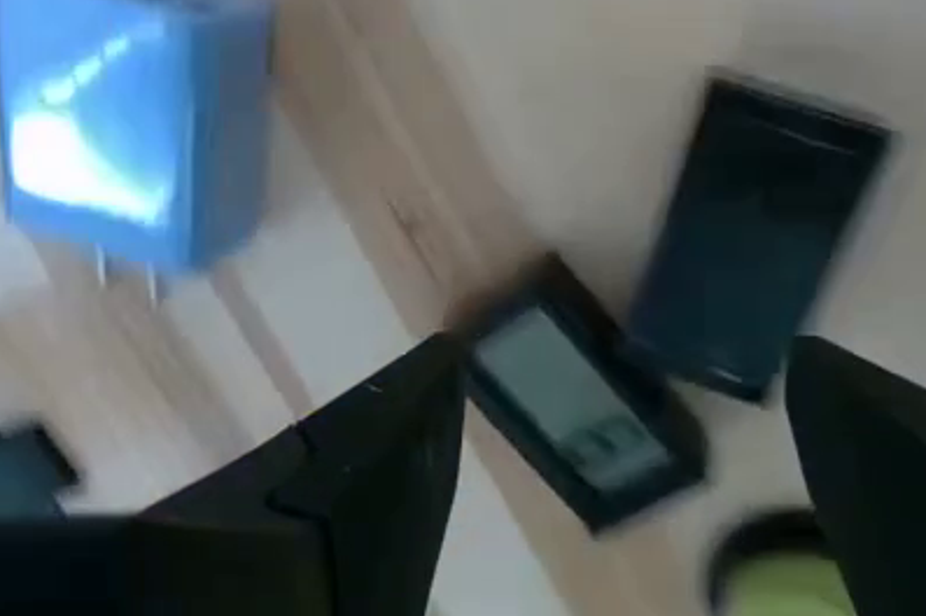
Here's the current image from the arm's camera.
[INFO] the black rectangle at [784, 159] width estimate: 3 centimeters
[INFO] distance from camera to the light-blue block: 14 centimeters
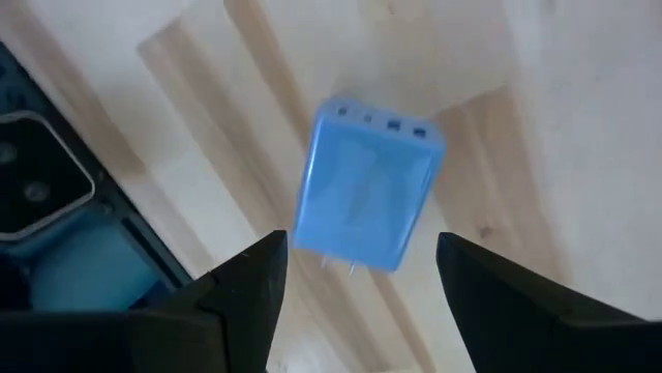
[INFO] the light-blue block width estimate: 4 centimeters
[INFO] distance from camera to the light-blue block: 11 centimeters
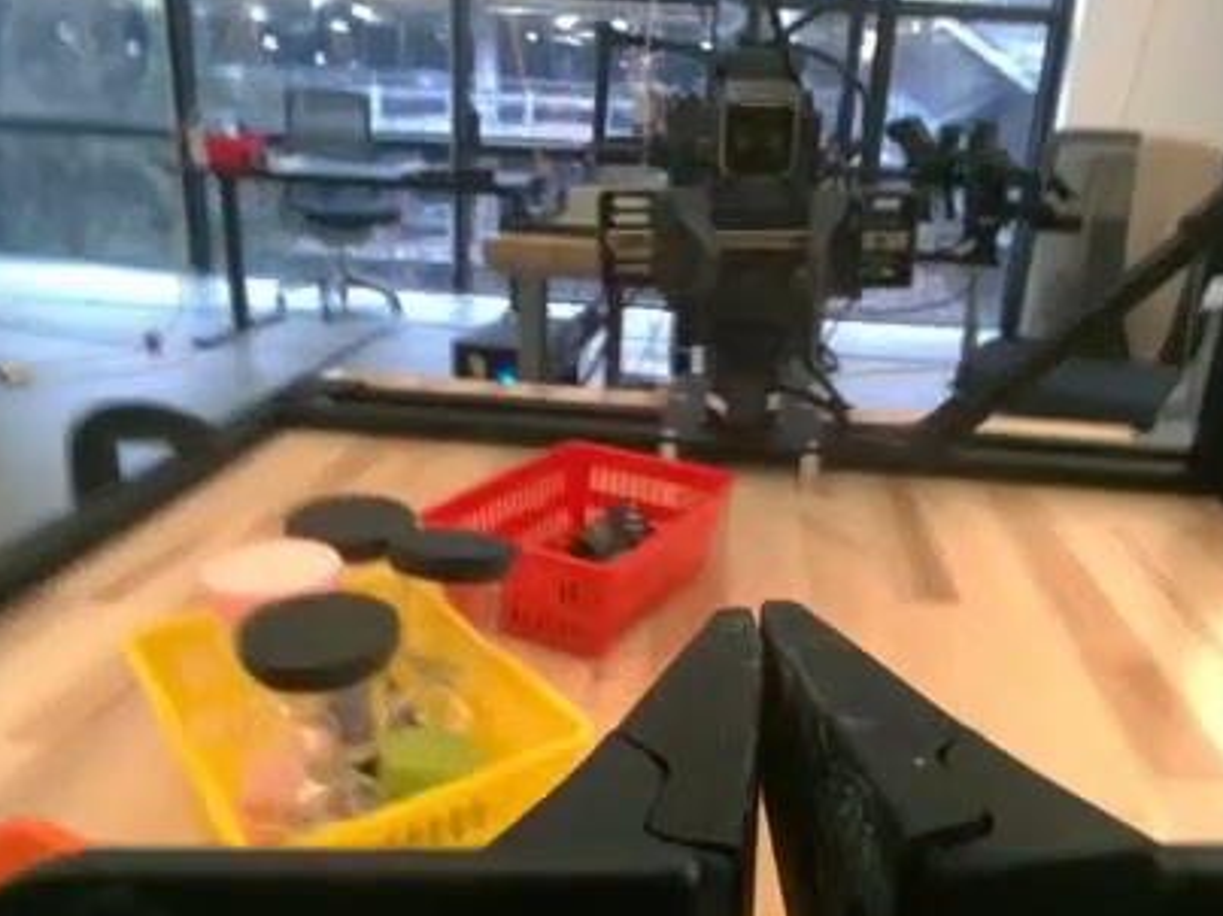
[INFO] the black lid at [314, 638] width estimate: 4 centimeters
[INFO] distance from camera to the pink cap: 32 centimeters
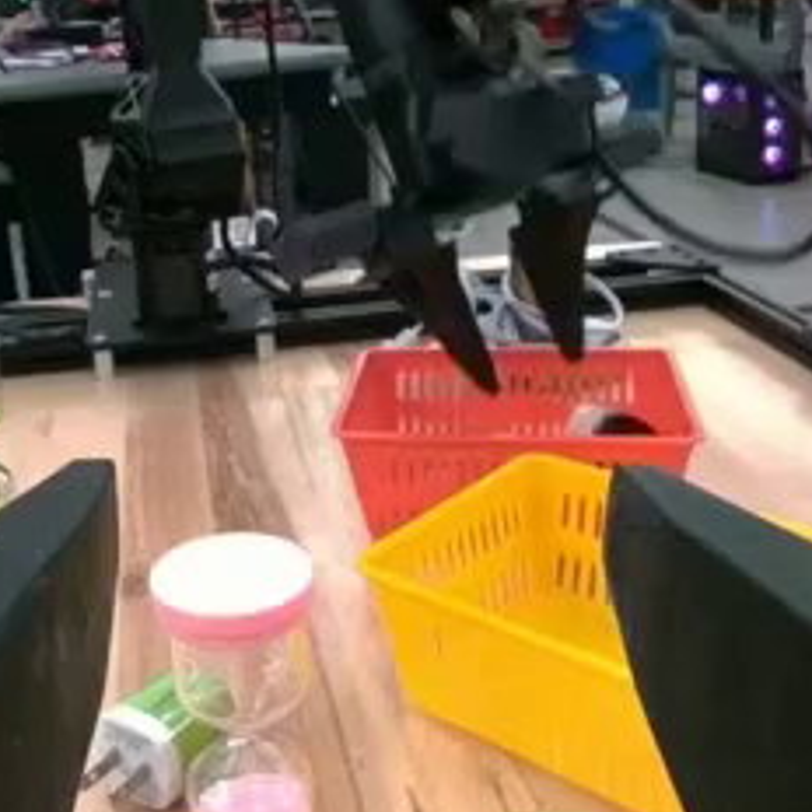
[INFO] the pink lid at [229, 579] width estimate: 4 centimeters
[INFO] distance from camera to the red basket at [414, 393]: 59 centimeters
